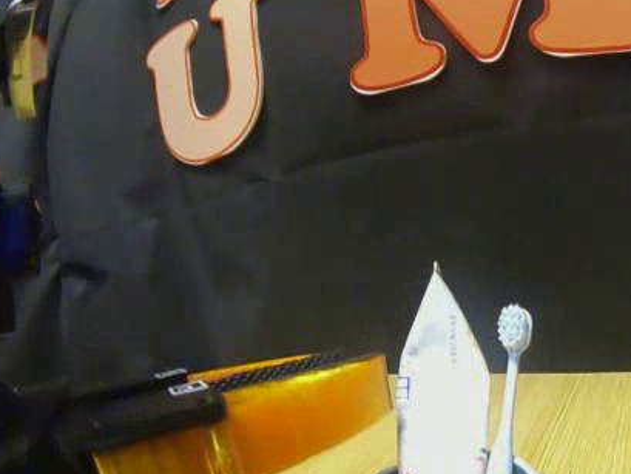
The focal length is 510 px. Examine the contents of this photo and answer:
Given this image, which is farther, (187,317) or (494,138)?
(187,317)

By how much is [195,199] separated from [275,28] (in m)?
0.29

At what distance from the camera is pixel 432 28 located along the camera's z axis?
0.47 metres

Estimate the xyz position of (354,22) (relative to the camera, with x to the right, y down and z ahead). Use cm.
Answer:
(1.5, -28.2, 52.8)

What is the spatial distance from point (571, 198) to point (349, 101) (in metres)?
0.28

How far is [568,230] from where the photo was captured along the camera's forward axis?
17.35 inches

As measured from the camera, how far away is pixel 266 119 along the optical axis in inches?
25.19

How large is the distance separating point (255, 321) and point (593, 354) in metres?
0.46

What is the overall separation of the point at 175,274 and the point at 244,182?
0.22 meters

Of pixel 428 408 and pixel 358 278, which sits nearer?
pixel 428 408

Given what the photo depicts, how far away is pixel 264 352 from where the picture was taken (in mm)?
703

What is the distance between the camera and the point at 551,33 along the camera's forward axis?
40.1 cm

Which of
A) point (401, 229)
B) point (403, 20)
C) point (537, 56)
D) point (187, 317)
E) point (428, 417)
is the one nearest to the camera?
point (428, 417)

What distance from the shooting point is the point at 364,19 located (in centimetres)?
51.7

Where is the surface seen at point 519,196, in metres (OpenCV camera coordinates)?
(0.197, -0.050, 0.464)

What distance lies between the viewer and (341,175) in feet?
1.93

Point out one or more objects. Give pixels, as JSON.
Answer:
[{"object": "white toothpaste tube", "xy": [442, 408]}]

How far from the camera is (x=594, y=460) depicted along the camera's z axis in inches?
11.01
